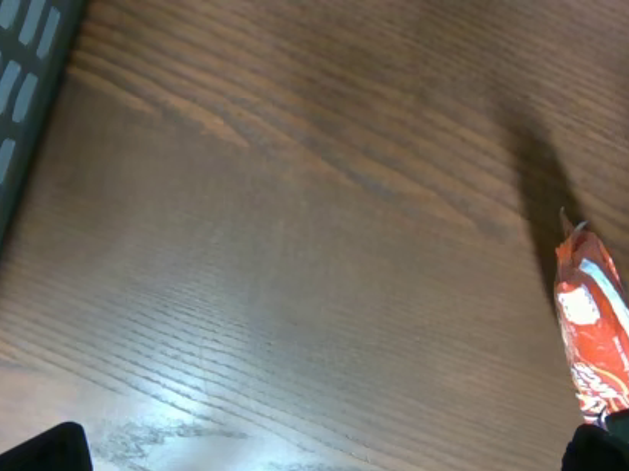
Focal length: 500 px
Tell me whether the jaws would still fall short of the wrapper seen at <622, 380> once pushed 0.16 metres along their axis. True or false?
False.
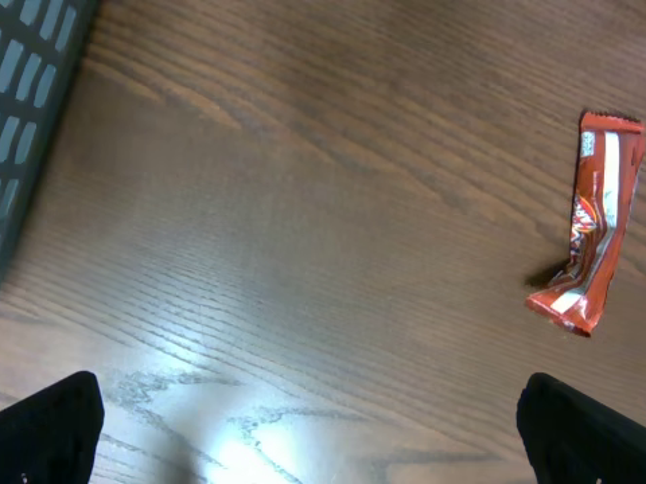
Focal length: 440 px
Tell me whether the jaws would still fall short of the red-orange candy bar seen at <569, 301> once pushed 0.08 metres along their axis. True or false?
True.
